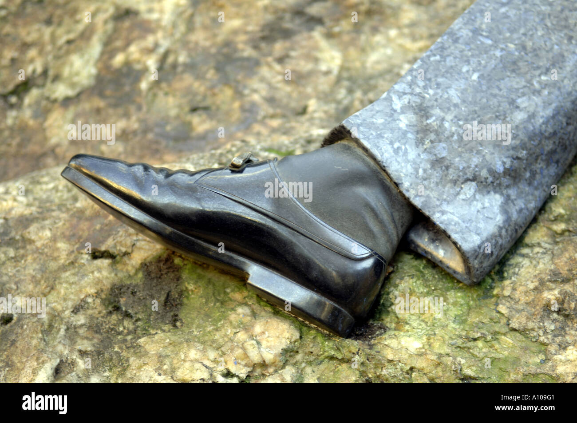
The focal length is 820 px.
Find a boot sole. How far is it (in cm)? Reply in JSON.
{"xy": [223, 261], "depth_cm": 76.3}
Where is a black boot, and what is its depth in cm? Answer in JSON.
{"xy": [269, 223], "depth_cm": 73.6}
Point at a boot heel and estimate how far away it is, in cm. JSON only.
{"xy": [299, 301], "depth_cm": 73.3}
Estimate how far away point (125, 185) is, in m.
0.760
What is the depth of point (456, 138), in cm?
74.8
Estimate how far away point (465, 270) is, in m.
0.752
